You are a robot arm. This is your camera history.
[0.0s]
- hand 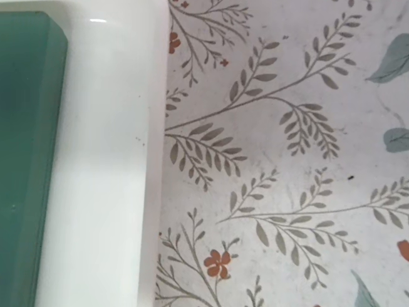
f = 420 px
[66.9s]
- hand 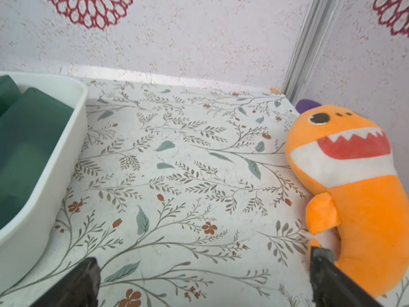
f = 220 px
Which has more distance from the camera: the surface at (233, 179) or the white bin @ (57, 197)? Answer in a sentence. It's the surface at (233, 179).
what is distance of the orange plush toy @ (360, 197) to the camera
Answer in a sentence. It's about 214 mm away.
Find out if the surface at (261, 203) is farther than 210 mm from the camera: yes
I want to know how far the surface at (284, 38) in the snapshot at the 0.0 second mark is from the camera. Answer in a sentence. I'd estimate 236 mm.
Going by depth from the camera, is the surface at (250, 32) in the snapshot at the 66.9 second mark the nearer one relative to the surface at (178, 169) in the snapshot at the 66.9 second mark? no
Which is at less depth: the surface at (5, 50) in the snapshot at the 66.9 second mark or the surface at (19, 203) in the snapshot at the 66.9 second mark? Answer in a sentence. The surface at (19, 203) in the snapshot at the 66.9 second mark is nearer the lens.
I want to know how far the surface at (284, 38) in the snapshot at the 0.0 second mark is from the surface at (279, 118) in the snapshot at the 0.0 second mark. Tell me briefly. 42 mm
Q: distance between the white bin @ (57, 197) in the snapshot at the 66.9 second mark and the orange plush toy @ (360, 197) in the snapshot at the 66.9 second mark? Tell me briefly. Just about 287 mm.
